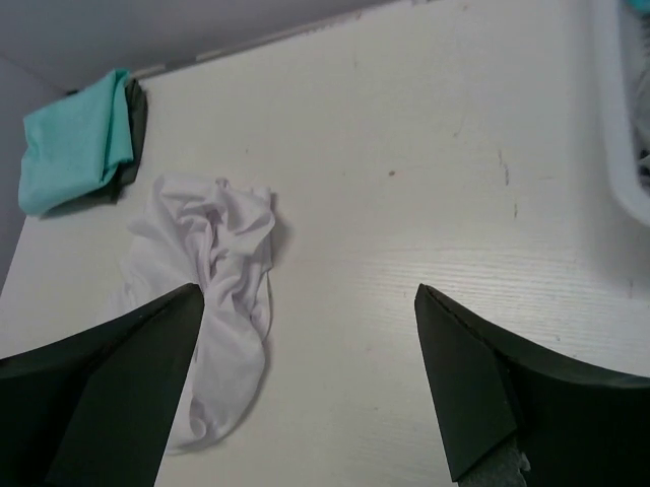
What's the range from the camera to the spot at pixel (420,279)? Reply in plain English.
In this image, the depth of the spot at pixel (420,279) is roughly 372 mm.
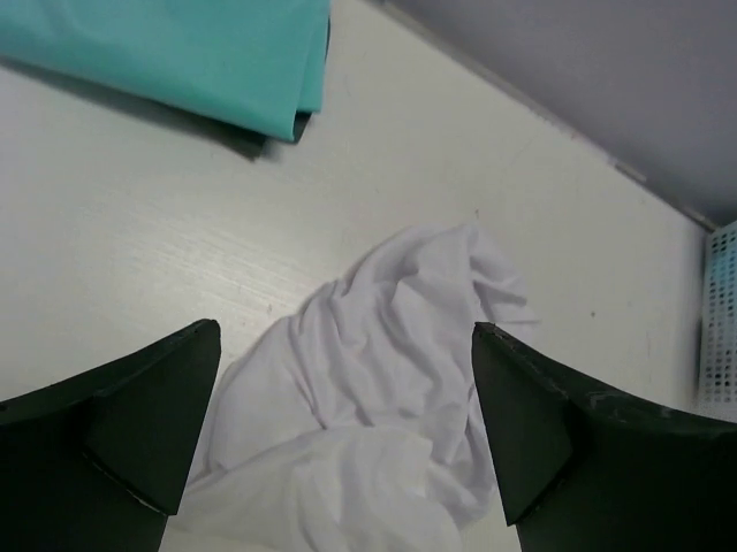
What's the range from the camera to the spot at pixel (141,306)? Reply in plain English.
In this image, the depth of the spot at pixel (141,306) is roughly 355 mm.
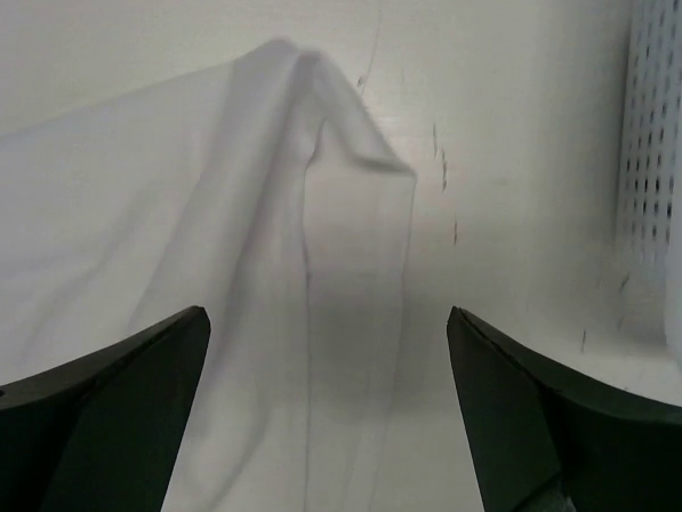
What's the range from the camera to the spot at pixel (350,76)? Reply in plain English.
In this image, the depth of the spot at pixel (350,76) is roughly 247 mm.
